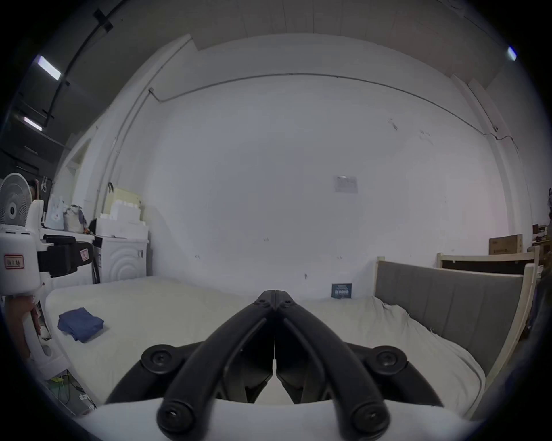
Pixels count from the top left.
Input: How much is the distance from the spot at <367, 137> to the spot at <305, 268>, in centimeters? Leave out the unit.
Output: 145.7
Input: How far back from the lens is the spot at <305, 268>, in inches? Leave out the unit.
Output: 49.9
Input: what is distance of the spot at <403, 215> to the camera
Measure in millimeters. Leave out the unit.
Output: 1239
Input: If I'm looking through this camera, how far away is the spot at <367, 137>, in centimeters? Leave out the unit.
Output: 139.3
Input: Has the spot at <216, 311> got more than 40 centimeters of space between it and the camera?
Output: Yep
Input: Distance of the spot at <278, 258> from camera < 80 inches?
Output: Yep
